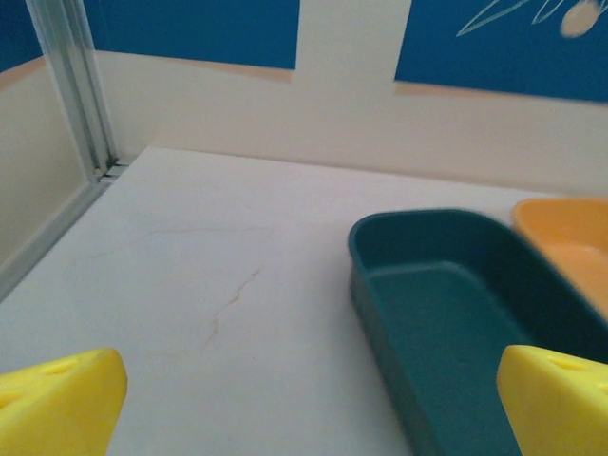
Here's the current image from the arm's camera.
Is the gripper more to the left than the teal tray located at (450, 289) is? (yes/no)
yes
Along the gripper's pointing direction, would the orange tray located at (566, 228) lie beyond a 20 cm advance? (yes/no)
yes
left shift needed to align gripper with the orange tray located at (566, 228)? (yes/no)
no
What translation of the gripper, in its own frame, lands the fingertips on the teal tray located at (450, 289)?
13.8 cm right, 13.8 cm down, 23.1 cm forward
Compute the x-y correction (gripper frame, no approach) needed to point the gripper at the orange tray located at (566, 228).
28.9 cm right, 10.8 cm down
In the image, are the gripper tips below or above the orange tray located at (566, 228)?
below
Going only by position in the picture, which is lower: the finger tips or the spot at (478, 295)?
the finger tips
